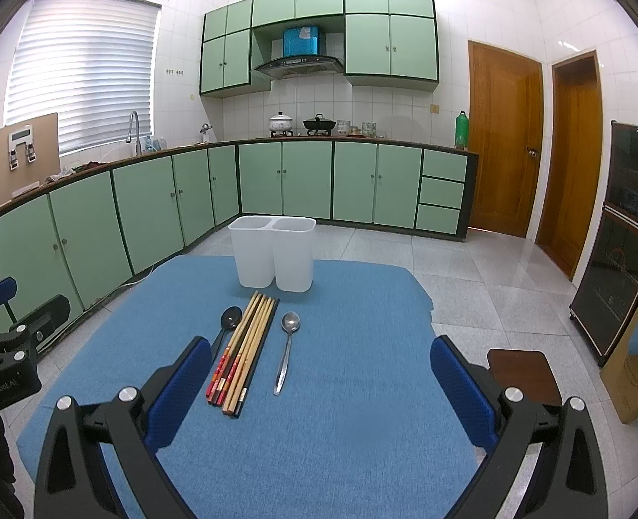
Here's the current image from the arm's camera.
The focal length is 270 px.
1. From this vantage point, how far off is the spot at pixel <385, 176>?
205 cm.
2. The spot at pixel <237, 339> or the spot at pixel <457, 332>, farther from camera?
The spot at pixel <457, 332>.
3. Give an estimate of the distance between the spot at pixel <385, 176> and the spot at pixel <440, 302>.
117 cm.
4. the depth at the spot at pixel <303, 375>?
31 cm.
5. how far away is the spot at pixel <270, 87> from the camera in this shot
244 cm.
